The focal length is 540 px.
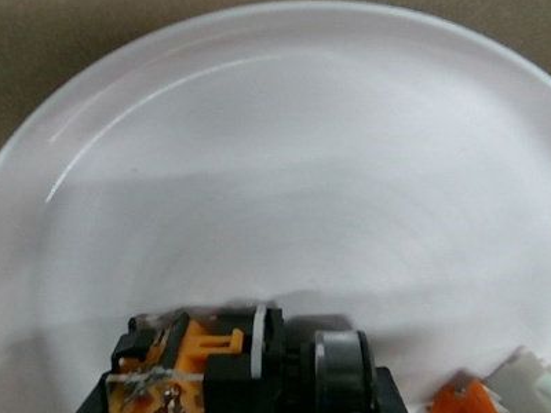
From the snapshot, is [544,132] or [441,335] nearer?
[544,132]

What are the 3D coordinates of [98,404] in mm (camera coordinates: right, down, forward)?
(-44, 49, 134)

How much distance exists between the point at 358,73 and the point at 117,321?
3.75 inches

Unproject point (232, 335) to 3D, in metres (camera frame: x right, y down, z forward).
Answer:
(-0.011, 0.033, 0.139)

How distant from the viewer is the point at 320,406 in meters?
0.128

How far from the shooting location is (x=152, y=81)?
12.5 centimetres

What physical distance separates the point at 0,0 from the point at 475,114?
118 mm

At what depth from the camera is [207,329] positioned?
0.145 m

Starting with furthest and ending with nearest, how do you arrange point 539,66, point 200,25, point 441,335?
point 441,335, point 539,66, point 200,25

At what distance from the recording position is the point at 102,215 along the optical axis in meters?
0.141

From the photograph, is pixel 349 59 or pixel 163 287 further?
pixel 163 287

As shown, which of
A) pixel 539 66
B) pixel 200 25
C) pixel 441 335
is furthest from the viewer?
pixel 441 335

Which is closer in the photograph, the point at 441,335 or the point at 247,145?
the point at 247,145

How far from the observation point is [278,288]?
15.1cm

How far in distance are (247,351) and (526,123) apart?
0.295ft

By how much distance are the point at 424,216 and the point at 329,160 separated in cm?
3.1

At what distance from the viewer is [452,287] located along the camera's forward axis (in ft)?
0.496

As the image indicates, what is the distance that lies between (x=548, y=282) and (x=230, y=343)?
3.57 inches

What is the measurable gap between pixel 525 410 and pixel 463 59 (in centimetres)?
9.6

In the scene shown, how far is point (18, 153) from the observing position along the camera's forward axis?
11.9 centimetres

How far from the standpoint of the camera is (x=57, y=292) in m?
0.148

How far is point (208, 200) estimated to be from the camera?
5.56 inches

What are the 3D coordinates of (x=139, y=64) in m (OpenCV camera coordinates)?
(-0.030, -0.032, 0.118)
